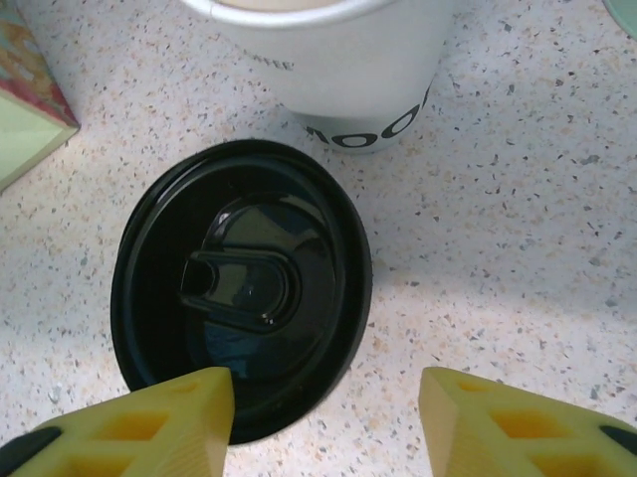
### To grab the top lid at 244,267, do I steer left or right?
Left

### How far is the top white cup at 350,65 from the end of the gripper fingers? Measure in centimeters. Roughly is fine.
8cm

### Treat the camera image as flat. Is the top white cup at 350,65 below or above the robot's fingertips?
Above

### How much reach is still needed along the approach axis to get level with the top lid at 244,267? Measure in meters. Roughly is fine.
0.05m

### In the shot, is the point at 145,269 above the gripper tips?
Yes

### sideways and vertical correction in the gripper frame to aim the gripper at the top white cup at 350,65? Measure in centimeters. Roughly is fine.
Right 1cm, up 7cm

